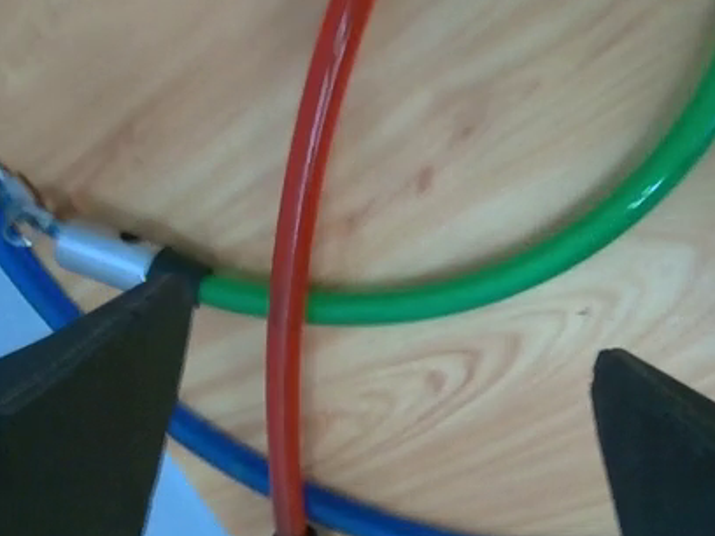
* **the surface at (272,405) to the surface at (92,9) dist:** 16.2 cm
* **the surface at (694,23) to the surface at (290,205) dist:** 14.0 cm
* **the surface at (672,197) to the surface at (295,412) dist:** 16.1 cm
* **the surface at (290,205) depth estimate:** 26.5 cm
* **the surface at (672,197) distance from viewpoint:** 23.0 cm
* **the surface at (295,412) distance from lens:** 30.1 cm
* **more remote of the surface at (694,23) and the surface at (272,405):** The surface at (272,405)
* **the surface at (400,338) observed depth:** 28.5 cm
